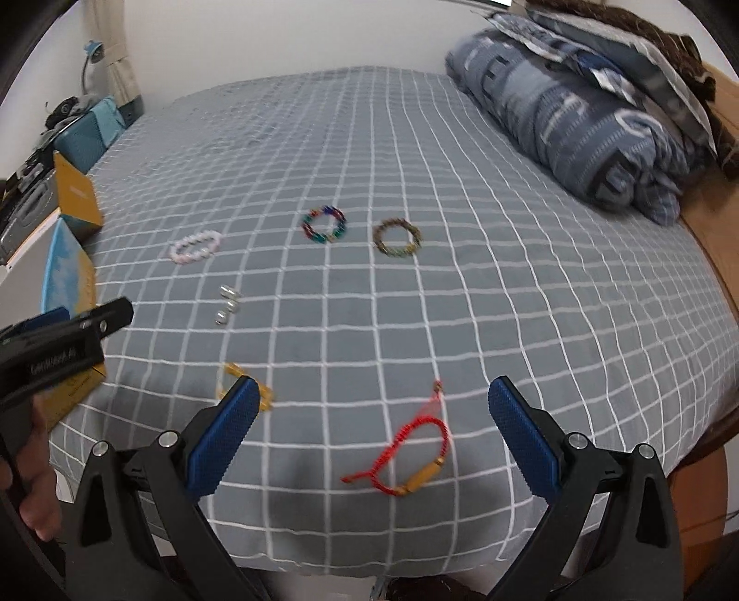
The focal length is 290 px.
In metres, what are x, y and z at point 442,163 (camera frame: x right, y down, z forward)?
(0.125, -0.262, 0.488)

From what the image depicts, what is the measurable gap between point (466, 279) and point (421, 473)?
0.21 metres

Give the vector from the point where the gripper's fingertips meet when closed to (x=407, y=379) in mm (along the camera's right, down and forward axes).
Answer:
(25, 31, 108)

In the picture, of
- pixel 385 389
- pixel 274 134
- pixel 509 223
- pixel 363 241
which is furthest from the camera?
pixel 274 134

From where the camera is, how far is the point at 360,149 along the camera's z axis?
1.699 ft

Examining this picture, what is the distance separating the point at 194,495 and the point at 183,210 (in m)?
0.48

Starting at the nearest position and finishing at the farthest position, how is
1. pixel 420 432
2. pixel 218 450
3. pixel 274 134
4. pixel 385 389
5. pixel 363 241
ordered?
pixel 218 450 → pixel 420 432 → pixel 385 389 → pixel 363 241 → pixel 274 134

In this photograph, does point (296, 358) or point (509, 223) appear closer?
point (296, 358)

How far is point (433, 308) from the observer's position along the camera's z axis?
0.926 feet

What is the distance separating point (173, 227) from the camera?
0.35 meters

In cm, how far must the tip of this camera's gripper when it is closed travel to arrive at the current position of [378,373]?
11.4

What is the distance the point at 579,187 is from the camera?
0.43 meters

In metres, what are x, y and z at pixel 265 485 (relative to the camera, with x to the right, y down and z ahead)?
(-0.085, 0.142, 0.173)

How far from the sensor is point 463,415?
21.8 cm

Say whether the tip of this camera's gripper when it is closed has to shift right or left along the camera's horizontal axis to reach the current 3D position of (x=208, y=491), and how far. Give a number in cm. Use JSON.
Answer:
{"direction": "left", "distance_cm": 4.9}

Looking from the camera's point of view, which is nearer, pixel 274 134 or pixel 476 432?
pixel 476 432

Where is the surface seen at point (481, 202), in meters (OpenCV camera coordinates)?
(0.162, -0.152, 0.399)

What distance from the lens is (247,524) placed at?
152 mm

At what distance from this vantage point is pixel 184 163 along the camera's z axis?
20.21 inches

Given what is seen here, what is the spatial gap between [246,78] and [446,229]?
3.761 ft

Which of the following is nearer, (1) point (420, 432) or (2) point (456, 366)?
(1) point (420, 432)

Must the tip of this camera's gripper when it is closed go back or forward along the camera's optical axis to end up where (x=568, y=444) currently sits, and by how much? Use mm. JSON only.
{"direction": "back", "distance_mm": 69}

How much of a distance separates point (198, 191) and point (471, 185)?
19.18 inches

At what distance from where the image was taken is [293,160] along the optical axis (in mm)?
484

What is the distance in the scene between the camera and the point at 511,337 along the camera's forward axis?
264mm

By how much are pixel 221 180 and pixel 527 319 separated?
1.780 ft

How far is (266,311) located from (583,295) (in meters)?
0.37
